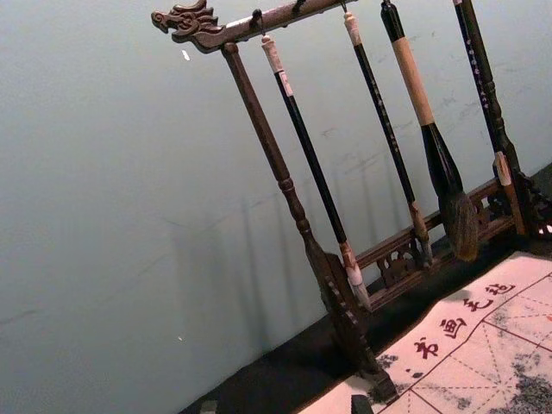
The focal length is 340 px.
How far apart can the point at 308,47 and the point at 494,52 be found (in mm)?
286

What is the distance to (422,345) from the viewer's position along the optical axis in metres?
0.243

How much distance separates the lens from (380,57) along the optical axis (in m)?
0.421

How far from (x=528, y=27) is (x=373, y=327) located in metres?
0.502

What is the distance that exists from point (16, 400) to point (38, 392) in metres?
0.019

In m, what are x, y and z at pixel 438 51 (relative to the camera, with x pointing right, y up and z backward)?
(0.212, 0.198, -0.443)

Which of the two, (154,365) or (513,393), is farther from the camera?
(154,365)

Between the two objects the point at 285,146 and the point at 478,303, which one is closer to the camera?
the point at 478,303

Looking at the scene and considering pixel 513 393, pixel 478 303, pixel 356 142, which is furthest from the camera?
pixel 356 142

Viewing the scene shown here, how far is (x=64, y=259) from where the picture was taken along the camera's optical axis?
0.335m

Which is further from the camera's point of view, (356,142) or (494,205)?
(356,142)

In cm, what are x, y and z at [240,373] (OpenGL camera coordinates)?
(-3.4, -15.8, -31.0)

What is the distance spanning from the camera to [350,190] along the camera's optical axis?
1.358 feet

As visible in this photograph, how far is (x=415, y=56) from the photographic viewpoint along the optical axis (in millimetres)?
432

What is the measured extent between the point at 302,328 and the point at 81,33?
1.270ft

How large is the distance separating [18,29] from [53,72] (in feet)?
0.139

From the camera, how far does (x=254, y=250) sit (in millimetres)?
392

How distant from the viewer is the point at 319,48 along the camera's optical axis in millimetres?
394

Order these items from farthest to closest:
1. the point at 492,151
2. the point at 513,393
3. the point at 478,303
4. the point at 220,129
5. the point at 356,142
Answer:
the point at 492,151 > the point at 356,142 > the point at 220,129 > the point at 478,303 > the point at 513,393

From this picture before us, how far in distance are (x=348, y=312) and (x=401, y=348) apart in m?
0.049

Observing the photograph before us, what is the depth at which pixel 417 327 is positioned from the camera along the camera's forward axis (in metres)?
0.257

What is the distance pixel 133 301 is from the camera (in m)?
0.363

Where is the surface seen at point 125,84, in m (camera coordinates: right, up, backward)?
(-0.149, 0.115, -0.331)
